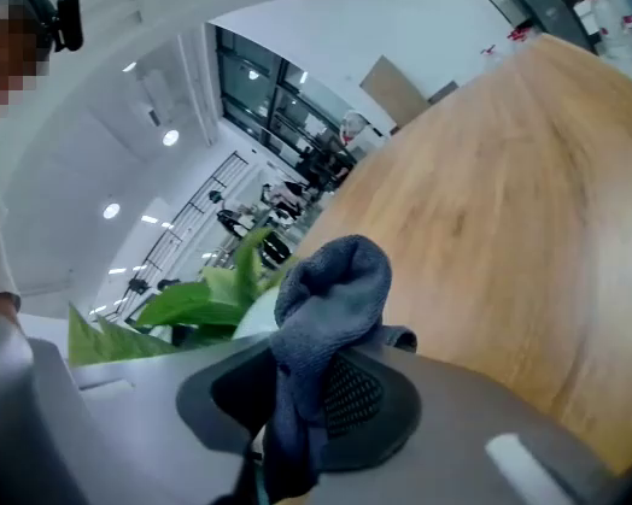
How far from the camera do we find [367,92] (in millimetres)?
2189

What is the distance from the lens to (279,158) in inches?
227.83

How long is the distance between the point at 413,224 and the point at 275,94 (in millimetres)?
5055

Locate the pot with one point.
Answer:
[255,319]

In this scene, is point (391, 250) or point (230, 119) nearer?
point (391, 250)

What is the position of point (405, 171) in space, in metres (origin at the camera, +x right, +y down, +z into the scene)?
(0.217, -0.191, 0.390)

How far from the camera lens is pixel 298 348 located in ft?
0.267

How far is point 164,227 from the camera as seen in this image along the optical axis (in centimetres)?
535.2

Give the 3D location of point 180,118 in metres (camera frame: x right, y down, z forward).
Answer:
(-4.373, -4.319, 4.128)

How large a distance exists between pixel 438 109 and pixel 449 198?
50.2cm

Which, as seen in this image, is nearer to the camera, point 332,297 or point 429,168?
point 332,297

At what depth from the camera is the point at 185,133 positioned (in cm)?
477.3

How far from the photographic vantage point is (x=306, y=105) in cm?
337.2

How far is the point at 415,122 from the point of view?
0.568 metres

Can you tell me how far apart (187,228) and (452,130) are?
7420mm

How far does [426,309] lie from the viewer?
161mm

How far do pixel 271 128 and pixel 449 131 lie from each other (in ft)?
18.991

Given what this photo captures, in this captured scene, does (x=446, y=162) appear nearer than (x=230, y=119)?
Yes
